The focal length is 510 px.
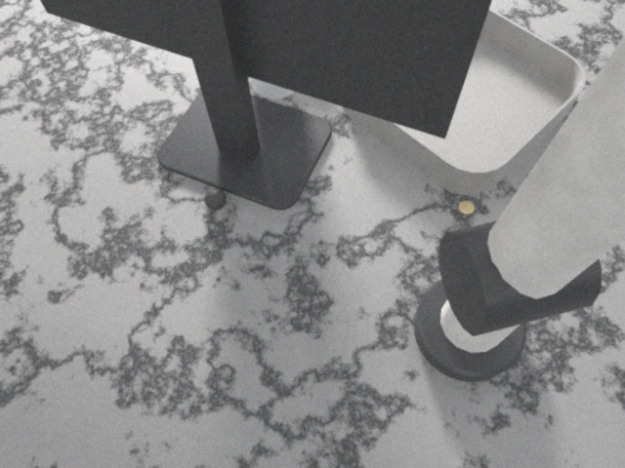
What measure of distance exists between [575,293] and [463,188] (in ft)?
0.96

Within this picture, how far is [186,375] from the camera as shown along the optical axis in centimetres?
59.2

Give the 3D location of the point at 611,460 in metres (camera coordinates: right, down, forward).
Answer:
(0.319, 0.242, 0.542)

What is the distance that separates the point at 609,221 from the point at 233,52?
1.355 feet

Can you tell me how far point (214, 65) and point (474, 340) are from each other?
0.41m

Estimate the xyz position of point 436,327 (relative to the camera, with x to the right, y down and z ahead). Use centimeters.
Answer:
(14.1, 10.6, 57.8)

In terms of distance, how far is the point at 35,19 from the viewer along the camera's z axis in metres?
0.89

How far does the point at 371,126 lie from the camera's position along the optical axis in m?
0.74

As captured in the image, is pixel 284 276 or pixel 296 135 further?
pixel 296 135

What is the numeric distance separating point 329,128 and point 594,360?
0.46 metres

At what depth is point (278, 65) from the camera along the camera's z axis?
571 mm

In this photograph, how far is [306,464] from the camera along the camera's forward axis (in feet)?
1.79

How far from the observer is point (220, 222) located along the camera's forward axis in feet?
2.26

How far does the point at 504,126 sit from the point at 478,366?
0.38 meters

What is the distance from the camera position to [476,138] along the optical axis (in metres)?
0.74

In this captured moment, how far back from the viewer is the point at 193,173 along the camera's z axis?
0.71 meters

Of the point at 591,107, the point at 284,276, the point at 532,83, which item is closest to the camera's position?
the point at 591,107

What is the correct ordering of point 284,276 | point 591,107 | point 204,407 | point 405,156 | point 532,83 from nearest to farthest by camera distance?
point 591,107 → point 204,407 → point 284,276 → point 405,156 → point 532,83

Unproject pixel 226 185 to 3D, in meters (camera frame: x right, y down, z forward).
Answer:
(-0.120, -0.067, 0.704)

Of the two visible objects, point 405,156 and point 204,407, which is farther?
point 405,156

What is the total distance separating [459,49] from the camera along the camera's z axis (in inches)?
17.95

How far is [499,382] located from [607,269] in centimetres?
21.4

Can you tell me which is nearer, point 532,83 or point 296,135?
point 296,135
